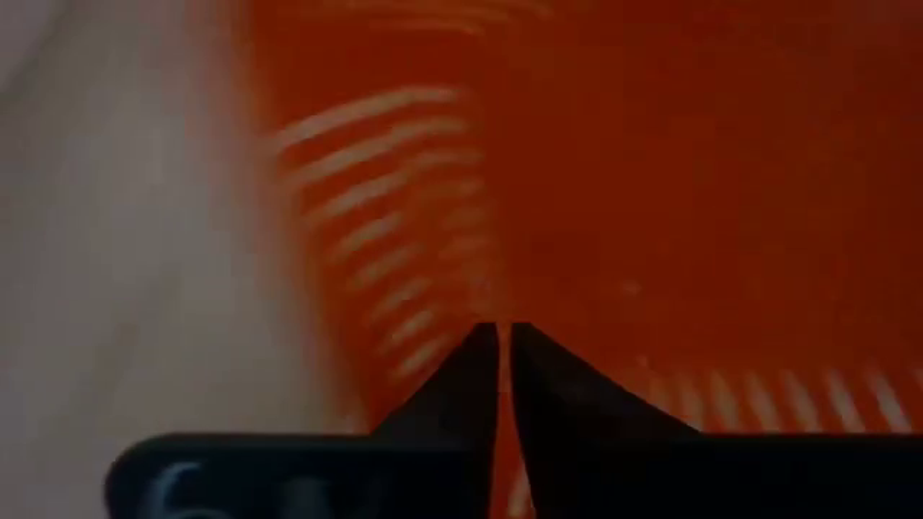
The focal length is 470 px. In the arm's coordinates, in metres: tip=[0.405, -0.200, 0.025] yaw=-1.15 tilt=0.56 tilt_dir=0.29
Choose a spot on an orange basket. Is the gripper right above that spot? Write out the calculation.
Orange basket: at (613, 170)
Spot straight below the gripper: (489, 349)
Error right in the image ~ 0.041 m
Error up in the image ~ 0.056 m
Image right, in the arm's axes = (cos(yaw), sin(yaw)) = (cos(-1.15), sin(-1.15)) = (0.408, -0.913)
Image up, in the arm's axes = (-sin(yaw), cos(yaw)) = (0.913, 0.408)
Move = error right * image right + error up * image up = 0.041 * (0.408, -0.913) + 0.056 * (0.913, 0.408) = (0.068, -0.015) m
New position = tip + move = (0.405, -0.200) + (0.068, -0.015) = (0.473, -0.215) m
Length of the move = sqrt(0.068**2 + (-0.015)**2) = 0.070 m
Lined up (within 0.02 m)? 0.070 >= 0.02, so no
